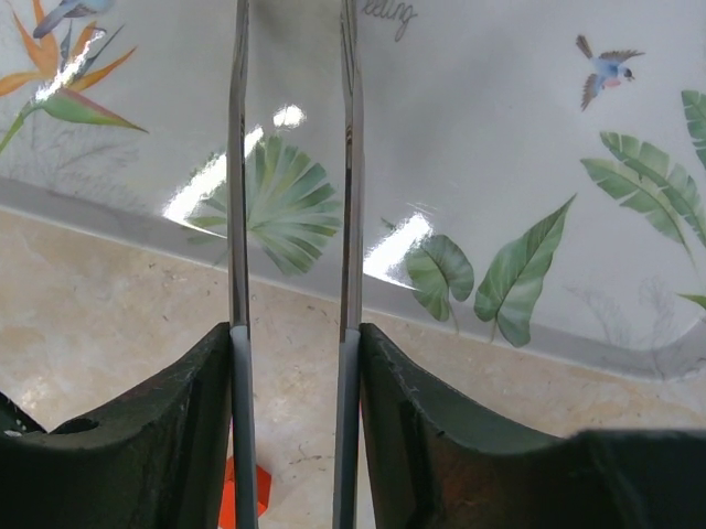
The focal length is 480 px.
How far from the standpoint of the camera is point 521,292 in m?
0.241

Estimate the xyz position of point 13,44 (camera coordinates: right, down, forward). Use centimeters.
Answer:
(-14.8, -9.6, 19.4)

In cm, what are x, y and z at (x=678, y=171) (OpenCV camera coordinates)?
(15.1, -4.3, 23.5)

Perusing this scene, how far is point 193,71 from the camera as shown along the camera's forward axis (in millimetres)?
202

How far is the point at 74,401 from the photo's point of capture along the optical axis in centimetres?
23.7

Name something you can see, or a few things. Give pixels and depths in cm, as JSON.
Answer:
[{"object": "glossy tray", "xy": [504, 110], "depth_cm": 21.9}]

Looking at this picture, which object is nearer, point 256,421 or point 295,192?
point 295,192

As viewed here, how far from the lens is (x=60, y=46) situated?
195 mm

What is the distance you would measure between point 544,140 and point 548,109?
1.3 centimetres

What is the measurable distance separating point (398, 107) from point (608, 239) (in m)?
0.120

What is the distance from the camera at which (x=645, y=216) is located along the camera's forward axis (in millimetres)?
238

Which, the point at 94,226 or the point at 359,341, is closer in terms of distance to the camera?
the point at 359,341

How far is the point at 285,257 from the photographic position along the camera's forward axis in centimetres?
22.4

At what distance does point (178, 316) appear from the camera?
0.764 feet

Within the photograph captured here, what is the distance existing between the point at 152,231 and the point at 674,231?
24.8cm

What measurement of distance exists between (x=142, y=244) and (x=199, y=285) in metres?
0.037

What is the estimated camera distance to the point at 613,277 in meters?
0.244

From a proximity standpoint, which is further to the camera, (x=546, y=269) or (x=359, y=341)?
(x=546, y=269)
